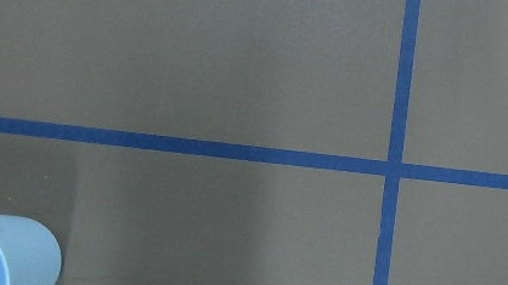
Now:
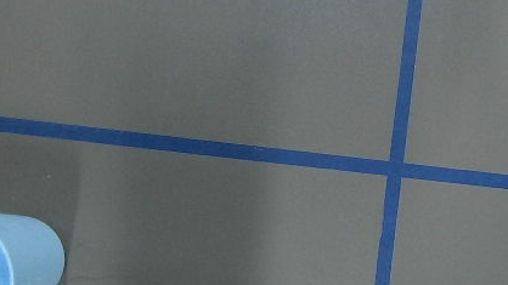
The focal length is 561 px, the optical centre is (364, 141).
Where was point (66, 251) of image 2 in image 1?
[62, 252]
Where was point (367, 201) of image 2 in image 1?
[365, 202]
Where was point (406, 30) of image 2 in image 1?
[404, 30]
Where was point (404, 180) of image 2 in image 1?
[402, 180]
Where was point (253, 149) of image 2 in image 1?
[250, 149]
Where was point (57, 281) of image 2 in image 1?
[54, 283]
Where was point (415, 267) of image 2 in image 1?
[413, 267]
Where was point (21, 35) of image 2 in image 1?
[17, 35]
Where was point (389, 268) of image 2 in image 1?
[387, 268]
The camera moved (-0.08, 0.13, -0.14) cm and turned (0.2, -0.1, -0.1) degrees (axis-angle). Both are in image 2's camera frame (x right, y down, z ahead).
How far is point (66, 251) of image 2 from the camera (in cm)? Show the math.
Same point in image 1: (62, 252)
Lens distortion: small
Without the rotation = (62, 252) rotated by (-0.2, 0.1, 0.1) degrees = (63, 253)
Parallax in x = 63 - 66 = -3 px, too small to triangulate
Estimated depth: about 36.7 cm
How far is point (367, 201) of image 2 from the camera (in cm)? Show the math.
Same point in image 1: (365, 202)
Lens distortion: small
Without the rotation = (365, 202) rotated by (-0.2, 0.1, 0.1) degrees = (366, 204)
Parallax in y = 204 - 201 = 3 px, too small to triangulate
Estimated depth: about 38.5 cm
